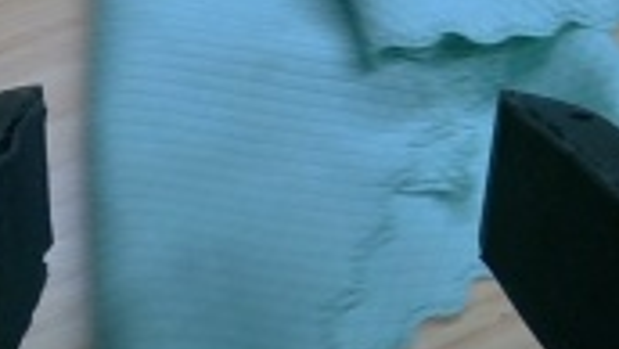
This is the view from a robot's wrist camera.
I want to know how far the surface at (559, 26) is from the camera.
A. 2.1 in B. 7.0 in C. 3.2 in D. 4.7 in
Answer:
B. 7.0 in
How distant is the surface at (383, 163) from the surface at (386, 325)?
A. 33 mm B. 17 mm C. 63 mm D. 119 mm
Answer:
A. 33 mm
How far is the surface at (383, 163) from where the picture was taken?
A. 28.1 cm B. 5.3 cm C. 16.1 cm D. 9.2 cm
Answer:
C. 16.1 cm
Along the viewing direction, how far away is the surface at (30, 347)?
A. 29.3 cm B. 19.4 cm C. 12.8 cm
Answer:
C. 12.8 cm
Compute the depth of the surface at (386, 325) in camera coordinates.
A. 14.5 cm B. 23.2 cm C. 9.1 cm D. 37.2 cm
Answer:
A. 14.5 cm
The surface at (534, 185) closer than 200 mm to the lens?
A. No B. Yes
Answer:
B. Yes
